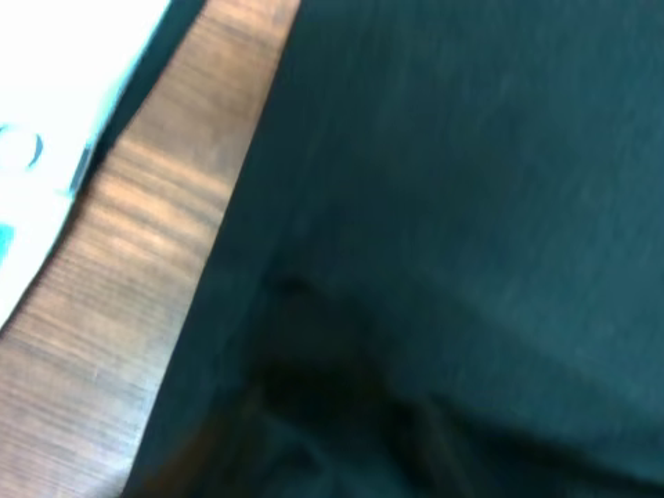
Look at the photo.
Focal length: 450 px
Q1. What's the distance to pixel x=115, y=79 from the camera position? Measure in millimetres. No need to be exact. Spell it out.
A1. one hundred seventeen millimetres

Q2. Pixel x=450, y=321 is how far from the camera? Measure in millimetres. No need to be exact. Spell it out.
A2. one hundred thirty-four millimetres

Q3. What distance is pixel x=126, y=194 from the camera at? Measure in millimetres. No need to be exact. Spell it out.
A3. one hundred thirty-one millimetres

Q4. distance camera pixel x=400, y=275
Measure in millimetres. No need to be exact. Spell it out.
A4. one hundred thirty-two millimetres

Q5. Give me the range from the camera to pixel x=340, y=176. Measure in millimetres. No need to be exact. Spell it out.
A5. one hundred twenty-eight millimetres

